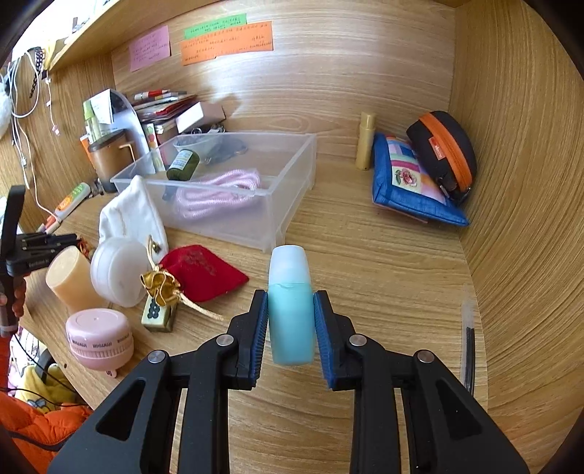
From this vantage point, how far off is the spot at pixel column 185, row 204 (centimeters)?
The estimated depth of the spot at pixel column 185, row 204 from the camera is 22.1 centimeters.
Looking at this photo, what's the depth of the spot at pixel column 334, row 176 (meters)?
The range from the camera to the spot at pixel column 334, row 176 is 0.350 meters.
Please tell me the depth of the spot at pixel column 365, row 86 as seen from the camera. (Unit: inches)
The distance between the lens and the spot at pixel column 365, row 86 is 11.9 inches.
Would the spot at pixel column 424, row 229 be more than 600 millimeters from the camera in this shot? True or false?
False
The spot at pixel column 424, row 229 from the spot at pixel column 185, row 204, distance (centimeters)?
distance from the spot at pixel column 424, row 229 to the spot at pixel column 185, row 204 is roughly 28.8 centimeters
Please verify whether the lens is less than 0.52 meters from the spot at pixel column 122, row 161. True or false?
True
